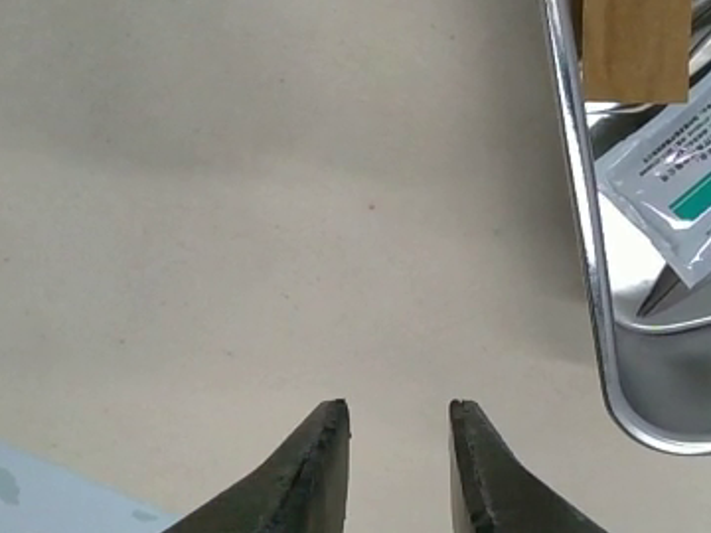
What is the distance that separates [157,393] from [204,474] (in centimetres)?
3.6

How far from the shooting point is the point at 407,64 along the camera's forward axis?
0.185m

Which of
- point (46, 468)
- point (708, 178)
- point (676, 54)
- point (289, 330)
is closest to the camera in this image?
point (676, 54)

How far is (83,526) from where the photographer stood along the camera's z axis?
26.9 centimetres

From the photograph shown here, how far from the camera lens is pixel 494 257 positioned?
21.1 cm

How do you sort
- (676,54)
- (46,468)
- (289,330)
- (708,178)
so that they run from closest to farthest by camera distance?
(676,54) → (708,178) → (289,330) → (46,468)

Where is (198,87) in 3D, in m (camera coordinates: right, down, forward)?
(-0.037, -0.042, 0.189)

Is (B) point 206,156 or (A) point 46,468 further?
(A) point 46,468

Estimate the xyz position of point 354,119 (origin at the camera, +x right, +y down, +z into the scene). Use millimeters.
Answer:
(0, -36, 192)

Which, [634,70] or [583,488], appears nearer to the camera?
[634,70]

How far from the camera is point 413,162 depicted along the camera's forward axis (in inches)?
7.78

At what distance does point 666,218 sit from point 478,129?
0.057m

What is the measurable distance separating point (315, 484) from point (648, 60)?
0.126 meters

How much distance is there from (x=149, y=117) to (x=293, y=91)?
36 mm

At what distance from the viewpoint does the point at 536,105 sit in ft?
0.620

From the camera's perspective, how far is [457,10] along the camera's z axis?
0.178 metres

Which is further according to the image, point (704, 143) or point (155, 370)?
point (155, 370)

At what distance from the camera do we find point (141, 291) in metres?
0.219

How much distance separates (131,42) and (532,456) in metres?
0.172

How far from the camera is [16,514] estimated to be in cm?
26.7

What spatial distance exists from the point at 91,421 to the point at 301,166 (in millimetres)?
108

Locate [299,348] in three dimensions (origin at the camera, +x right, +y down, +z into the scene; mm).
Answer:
(-16, 24, 228)

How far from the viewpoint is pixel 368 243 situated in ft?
0.689
